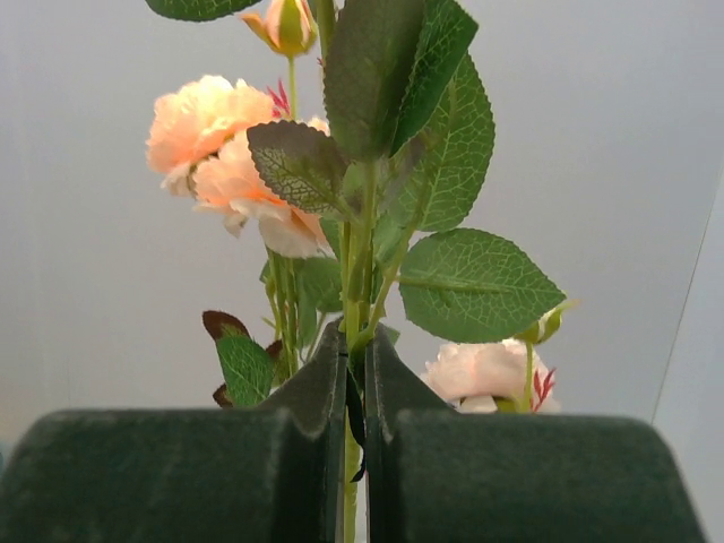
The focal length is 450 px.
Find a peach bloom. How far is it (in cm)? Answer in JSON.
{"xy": [197, 118], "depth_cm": 21.4}
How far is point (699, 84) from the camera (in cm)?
46.2
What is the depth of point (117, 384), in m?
0.61
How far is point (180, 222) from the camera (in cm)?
54.9
